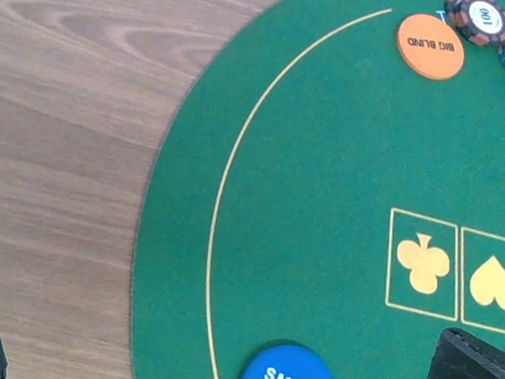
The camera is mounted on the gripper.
Quick question: if the gripper goes left, does it move toward the orange disc?
1) Yes
2) No
Answer: 2) No
Advancing 20 centimeters: do the gripper fingertips pass the orange disc?
1) No
2) Yes
Answer: 1) No
